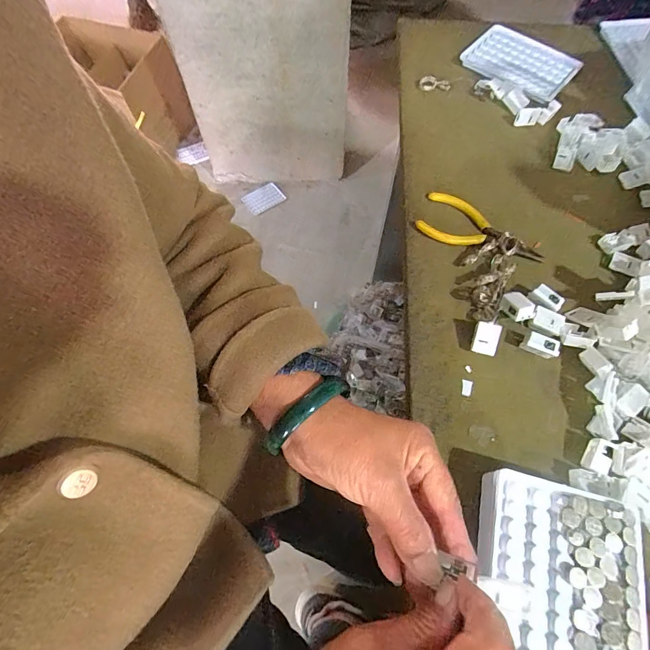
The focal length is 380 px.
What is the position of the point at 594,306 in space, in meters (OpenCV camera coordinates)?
(0.247, -0.017, 0.349)

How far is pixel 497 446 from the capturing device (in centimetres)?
30.4

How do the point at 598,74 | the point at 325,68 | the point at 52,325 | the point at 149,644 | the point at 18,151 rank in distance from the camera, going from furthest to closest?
1. the point at 325,68
2. the point at 598,74
3. the point at 149,644
4. the point at 52,325
5. the point at 18,151

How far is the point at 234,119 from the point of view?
1.062m

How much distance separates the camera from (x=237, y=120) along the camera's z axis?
1065mm

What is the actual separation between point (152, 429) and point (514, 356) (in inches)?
11.44

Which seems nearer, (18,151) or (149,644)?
(18,151)

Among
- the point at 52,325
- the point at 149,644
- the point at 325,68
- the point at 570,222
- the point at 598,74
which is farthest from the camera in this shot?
the point at 325,68

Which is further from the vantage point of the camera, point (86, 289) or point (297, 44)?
point (297, 44)

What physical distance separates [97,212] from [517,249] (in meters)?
0.352

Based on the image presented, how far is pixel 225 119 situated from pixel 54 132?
105.4cm

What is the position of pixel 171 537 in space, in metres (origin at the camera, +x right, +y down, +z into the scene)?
(-0.079, 0.110, 0.197)

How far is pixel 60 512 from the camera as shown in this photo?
6.40 inches

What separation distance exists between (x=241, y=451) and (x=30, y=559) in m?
0.205

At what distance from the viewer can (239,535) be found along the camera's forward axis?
0.299m

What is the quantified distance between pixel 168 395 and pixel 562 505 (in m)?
0.264

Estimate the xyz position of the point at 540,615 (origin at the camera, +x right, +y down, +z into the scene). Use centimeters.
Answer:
(13.4, 18.1, 23.7)

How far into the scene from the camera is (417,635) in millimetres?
187

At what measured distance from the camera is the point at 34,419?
0.162 meters

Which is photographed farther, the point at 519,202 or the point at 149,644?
the point at 519,202

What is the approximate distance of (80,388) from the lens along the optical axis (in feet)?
0.572

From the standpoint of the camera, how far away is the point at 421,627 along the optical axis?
19.0 centimetres

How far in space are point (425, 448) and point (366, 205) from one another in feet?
3.452
